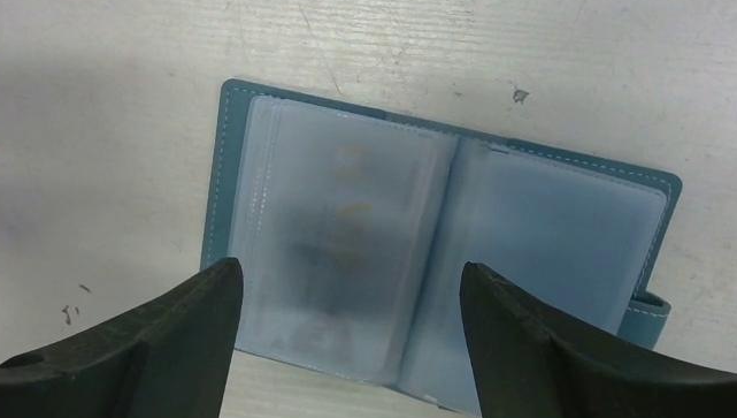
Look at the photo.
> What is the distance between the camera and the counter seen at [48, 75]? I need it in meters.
0.185 m
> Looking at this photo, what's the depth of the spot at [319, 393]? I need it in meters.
0.203 m
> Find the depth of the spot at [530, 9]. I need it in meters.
0.161 m
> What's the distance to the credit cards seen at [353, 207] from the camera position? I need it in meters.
0.172 m
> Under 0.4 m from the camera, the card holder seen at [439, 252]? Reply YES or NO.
YES
